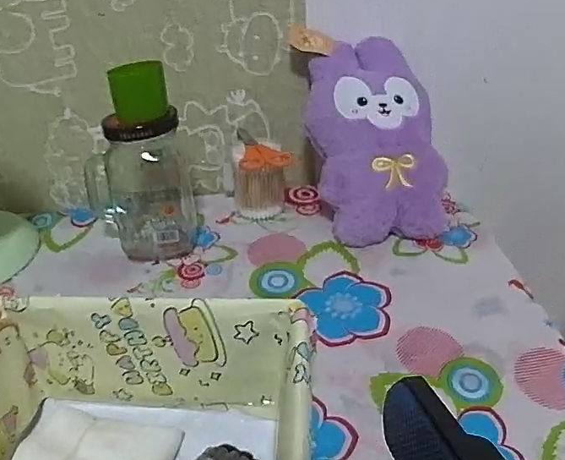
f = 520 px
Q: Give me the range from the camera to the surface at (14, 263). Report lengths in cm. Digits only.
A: 49.4
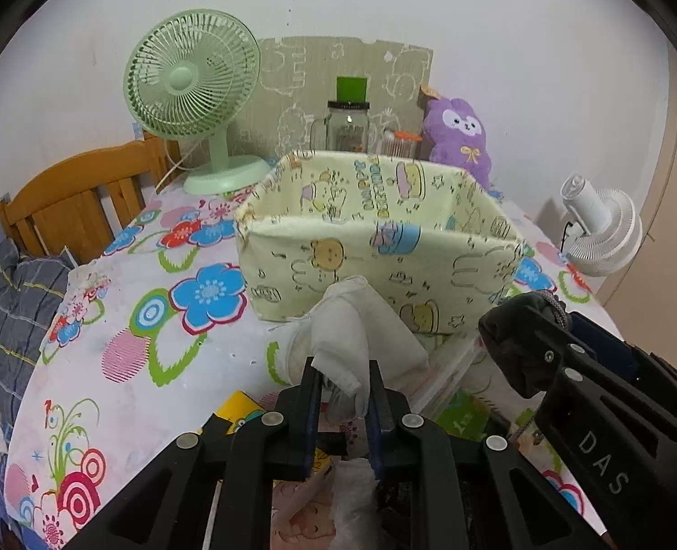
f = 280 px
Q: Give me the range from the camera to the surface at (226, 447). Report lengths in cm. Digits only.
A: 6.4
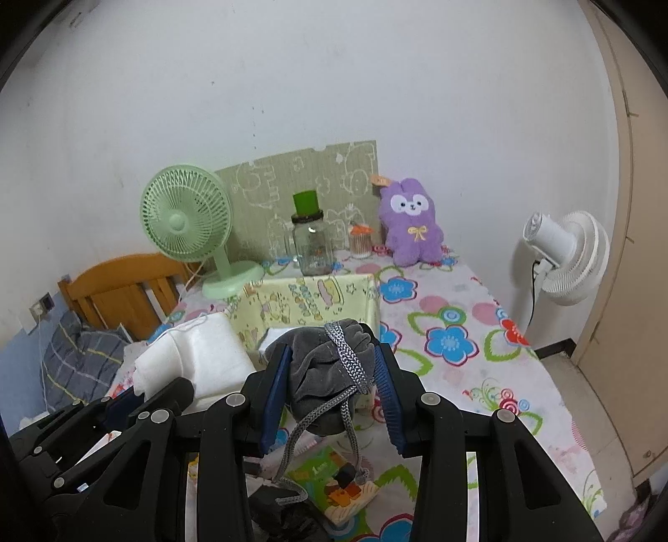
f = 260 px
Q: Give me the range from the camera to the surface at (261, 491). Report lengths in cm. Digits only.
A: 16.3
